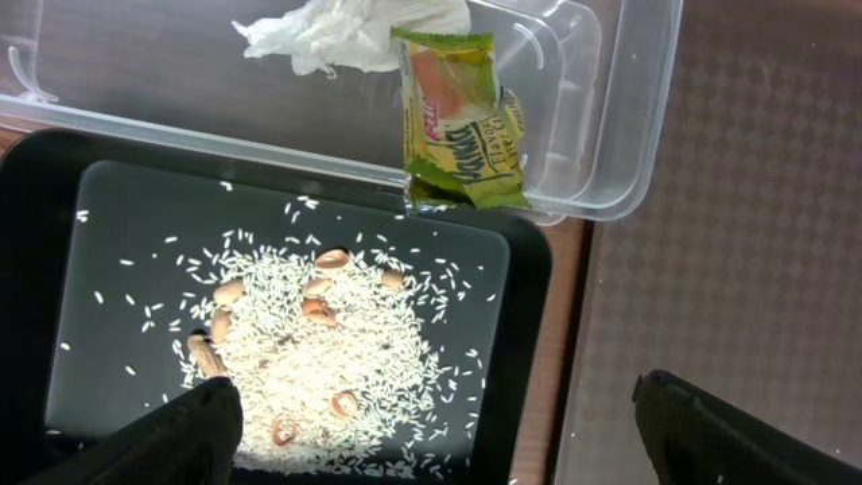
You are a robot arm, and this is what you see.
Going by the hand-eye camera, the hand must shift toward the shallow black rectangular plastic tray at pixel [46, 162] up.
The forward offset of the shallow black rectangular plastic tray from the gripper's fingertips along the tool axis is 0.133 m.
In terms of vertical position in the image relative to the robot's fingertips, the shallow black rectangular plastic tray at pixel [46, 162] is further up.
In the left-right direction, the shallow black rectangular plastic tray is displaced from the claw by 0.187 m to the left.
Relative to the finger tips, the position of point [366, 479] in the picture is lower.
